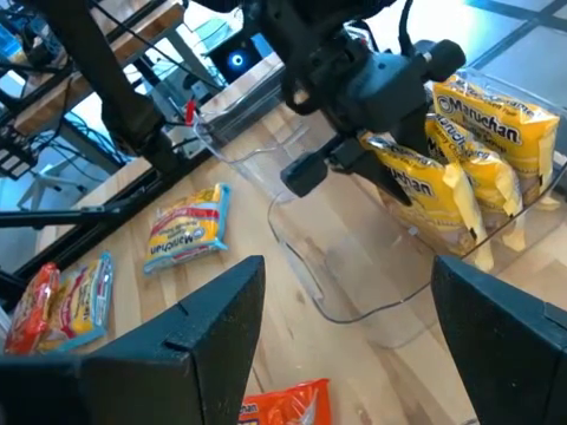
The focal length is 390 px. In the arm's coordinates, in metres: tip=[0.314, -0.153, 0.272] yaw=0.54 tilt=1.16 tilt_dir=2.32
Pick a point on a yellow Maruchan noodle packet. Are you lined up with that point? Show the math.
Yellow Maruchan noodle packet: at (510, 124)
Going straight down, the gripper lands: below the picture
Gap right in the picture ≈ 0.093 m
Gap up in the picture ≈ 0.208 m
Picture right, in the arm's axes = (cos(yaw), sin(yaw)) = (cos(0.54), sin(0.54)) = (0.858, 0.514)
Picture up, in the arm's axes = (-sin(yaw), cos(yaw)) = (-0.514, 0.858)
Move = gap right × picture right + gap up × picture up = 0.093 × (0.858, 0.514) + 0.208 × (-0.514, 0.858) = (-0.027, 0.226) m
Goal = tip + move = (0.314, -0.153) + (-0.027, 0.226) = (0.287, 0.073) m
Distance to move = √((-0.027)² + 0.226²) = 0.228 m
Lined up (within 0.02 m)? 0.228 ≥ 0.02, so no
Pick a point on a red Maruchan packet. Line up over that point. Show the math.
Red Maruchan packet: at (295, 406)
Going straight down, the gripper lands: below the picture
Gap right in the picture ≈ -0.147 m
Gap up in the picture ≈ 0.044 m
Picture right, in the arm's axes = (cos(yaw), sin(yaw)) = (cos(0.54), sin(0.54)) = (0.858, 0.514)
Picture up, in the arm's axes = (-sin(yaw), cos(yaw)) = (-0.514, 0.858)
Move = gap right × picture right + gap up × picture up = -0.147 × (0.858, 0.514) + 0.044 × (-0.514, 0.858) = (-0.149, -0.038) m
Goal = tip + move = (0.314, -0.153) + (-0.149, -0.038) = (0.165, -0.191) m
Distance to move = √((-0.149)² + (-0.038)²) = 0.154 m
Lined up before moving (within 0.02 m)? 0.154 ≥ 0.02, so no
